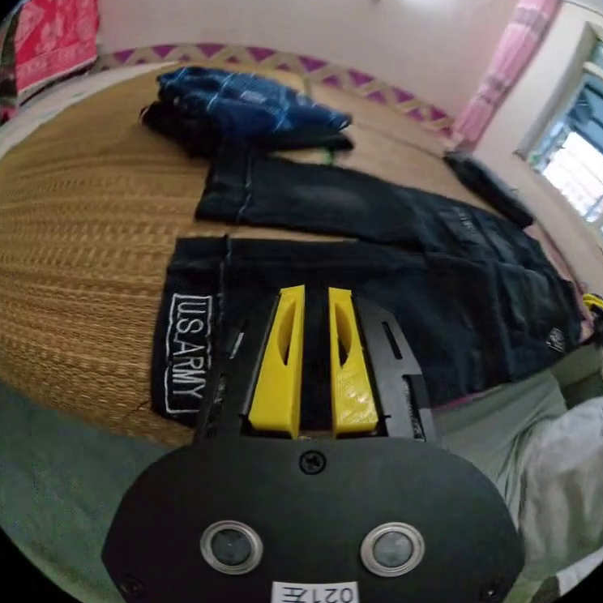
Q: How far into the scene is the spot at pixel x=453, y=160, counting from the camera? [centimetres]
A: approx. 68.5 cm
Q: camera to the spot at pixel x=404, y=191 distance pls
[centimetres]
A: approx. 40.4 cm
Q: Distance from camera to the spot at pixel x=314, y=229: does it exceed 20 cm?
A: yes
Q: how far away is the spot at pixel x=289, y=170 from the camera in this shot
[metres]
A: approx. 0.309 m
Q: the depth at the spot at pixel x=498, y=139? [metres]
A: approx. 1.164 m
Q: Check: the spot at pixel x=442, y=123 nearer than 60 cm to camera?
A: no
